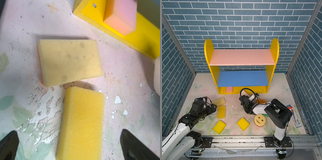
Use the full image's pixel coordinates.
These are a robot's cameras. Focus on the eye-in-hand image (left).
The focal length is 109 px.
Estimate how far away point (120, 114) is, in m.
0.249
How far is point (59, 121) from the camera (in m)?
0.185
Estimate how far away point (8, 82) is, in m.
0.161
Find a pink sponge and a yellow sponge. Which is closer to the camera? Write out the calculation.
Pink sponge: at (120, 10), depth ≈ 23.3 cm
Yellow sponge: at (82, 121), depth ≈ 17.5 cm
Depths: 17.5 < 23.3
Closer to the camera: yellow sponge
